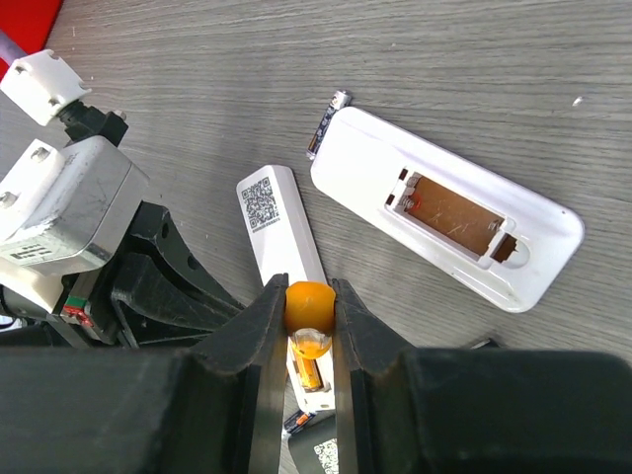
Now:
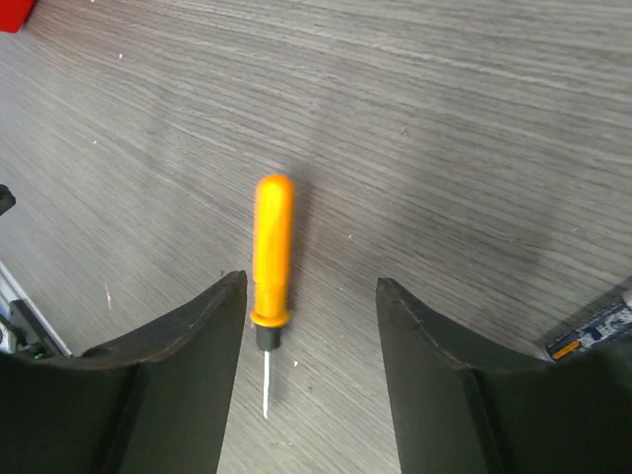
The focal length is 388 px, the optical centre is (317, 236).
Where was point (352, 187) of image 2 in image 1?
[219, 105]
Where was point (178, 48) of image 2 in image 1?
[124, 60]
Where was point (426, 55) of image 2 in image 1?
[240, 20]
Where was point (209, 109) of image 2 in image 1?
[144, 91]
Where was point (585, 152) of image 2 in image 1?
[308, 42]
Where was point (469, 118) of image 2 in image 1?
[263, 45]
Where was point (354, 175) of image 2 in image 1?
[219, 98]
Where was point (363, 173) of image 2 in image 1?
[223, 95]
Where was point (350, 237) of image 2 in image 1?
[222, 136]
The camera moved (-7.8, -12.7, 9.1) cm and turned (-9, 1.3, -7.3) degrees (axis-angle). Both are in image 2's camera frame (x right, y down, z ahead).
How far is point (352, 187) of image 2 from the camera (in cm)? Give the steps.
In image 1: (219, 105)
Lens distortion: small
With the camera's turn undone = (219, 105) rotated by (9, -1.3, 7.3) degrees = (225, 18)
Parallax in y = 18 - 187 = -169 px
Pixels from centre = 18 - 236 = -218 px
Depth = (focal length * move down - pixels from centre * move ahead) / parallax = (388 * (-12.7) - (-218) * 9.1) / (-169) = (-4927.6 - (-1983.8)) / (-169) = -2943.8 / (-169) = 17.4 cm
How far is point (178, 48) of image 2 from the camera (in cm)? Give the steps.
In image 1: (124, 60)
Lens distortion: small
With the camera's turn undone = (124, 60) rotated by (9, -1.3, 7.3) degrees = (124, -50)
Parallax in y = -50 - 48 = -98 px
Pixels from centre = -50 - 236 = -286 px
Depth = (focal length * move down - pixels from centre * move ahead) / parallax = (388 * (-12.7) - (-286) * 9.1) / (-98) = (-4927.6 - (-2602.6)) / (-98) = -2325 / (-98) = 23.7 cm
